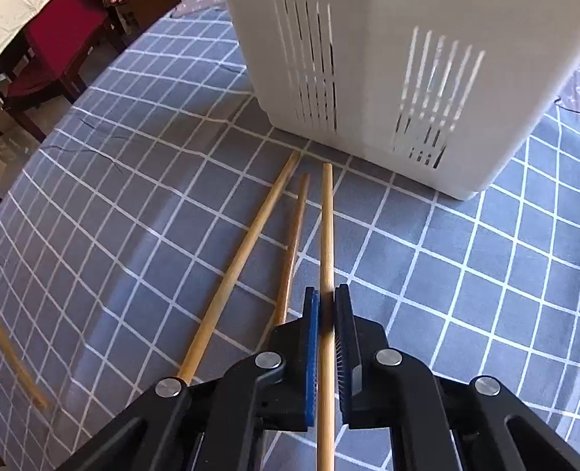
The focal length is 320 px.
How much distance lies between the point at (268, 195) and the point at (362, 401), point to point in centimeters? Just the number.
11.4
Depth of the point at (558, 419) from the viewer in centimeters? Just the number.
9.6
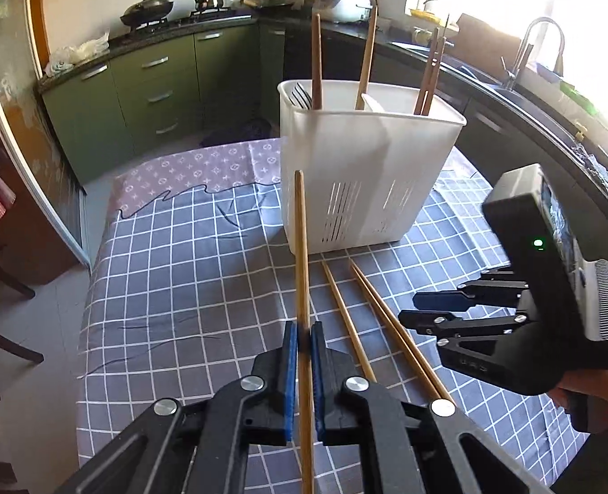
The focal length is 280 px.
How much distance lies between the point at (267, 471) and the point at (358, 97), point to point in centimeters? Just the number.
30.6
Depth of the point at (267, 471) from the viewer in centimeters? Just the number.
15.6
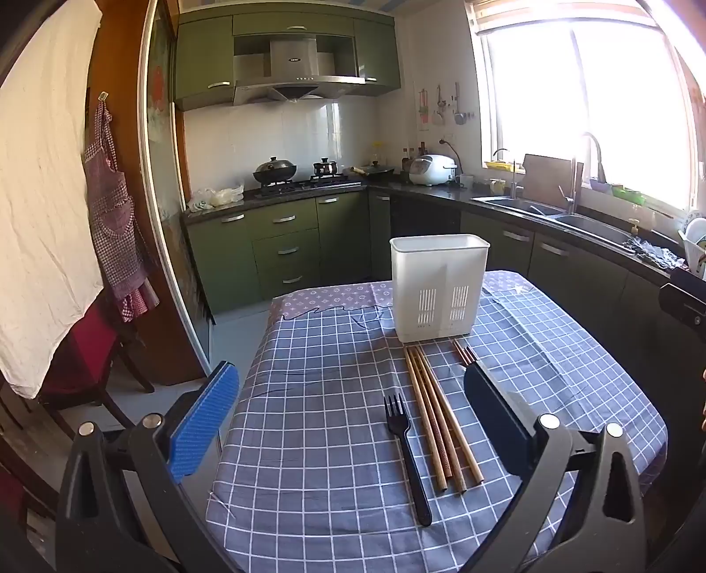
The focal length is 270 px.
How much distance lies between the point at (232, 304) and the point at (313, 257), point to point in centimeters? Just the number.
68.0
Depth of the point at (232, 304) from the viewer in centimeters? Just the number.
180.0
